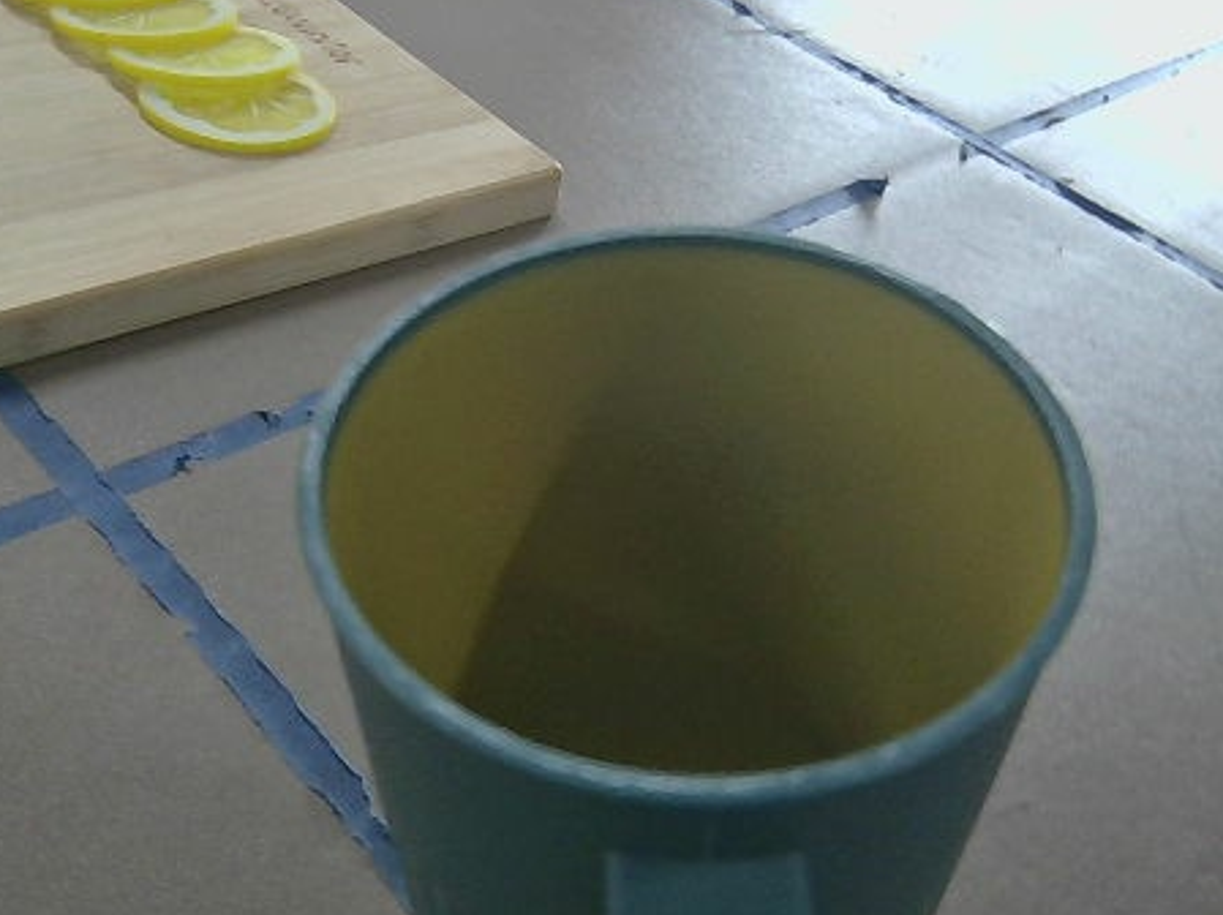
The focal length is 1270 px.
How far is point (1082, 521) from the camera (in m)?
0.125
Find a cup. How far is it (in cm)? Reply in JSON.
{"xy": [720, 755], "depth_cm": 19.9}
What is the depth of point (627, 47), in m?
0.530
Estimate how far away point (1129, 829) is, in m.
0.271
